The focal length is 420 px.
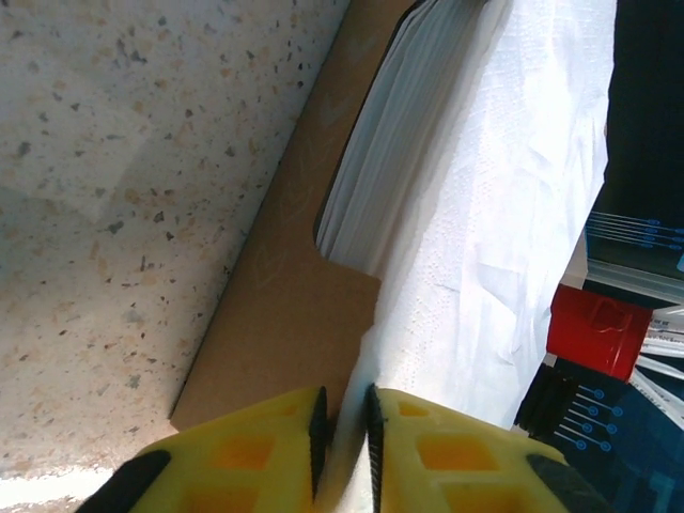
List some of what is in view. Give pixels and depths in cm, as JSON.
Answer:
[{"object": "top napkin", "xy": [502, 213], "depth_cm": 13.3}, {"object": "flat cardboard tray", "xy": [290, 322], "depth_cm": 10.8}]

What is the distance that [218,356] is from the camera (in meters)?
0.120

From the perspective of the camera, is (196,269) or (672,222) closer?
(196,269)

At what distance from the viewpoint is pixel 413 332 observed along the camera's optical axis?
10.1cm

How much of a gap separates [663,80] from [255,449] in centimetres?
48.8

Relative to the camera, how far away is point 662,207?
1.958ft

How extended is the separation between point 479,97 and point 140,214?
8.6 centimetres

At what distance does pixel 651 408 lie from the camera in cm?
81.3

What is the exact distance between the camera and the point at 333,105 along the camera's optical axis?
12.4cm

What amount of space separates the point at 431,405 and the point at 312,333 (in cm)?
3.4

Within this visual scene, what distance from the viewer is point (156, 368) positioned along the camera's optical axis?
11.6cm

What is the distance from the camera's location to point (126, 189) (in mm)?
97

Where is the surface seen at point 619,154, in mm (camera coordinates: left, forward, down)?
(-349, 517, -127)

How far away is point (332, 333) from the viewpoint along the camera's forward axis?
0.097 m

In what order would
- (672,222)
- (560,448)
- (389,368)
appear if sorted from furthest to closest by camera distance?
(560,448), (672,222), (389,368)

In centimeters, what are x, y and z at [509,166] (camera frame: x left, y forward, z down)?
(-5.1, 12.7, -2.7)

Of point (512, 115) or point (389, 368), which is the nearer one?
point (389, 368)

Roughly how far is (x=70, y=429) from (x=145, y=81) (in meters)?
0.086
